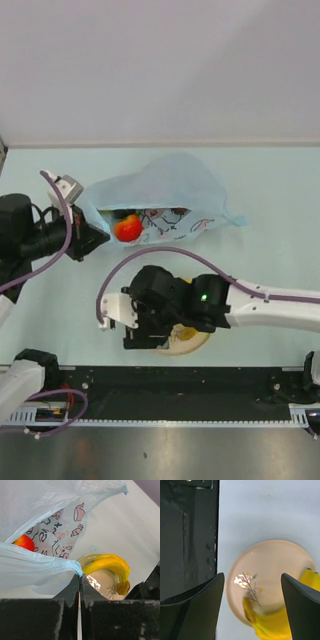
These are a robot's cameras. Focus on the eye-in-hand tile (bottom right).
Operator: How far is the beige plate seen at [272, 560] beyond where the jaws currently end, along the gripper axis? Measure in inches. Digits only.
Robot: 4.0
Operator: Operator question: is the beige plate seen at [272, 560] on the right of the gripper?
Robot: yes
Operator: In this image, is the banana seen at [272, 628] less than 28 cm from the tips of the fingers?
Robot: yes
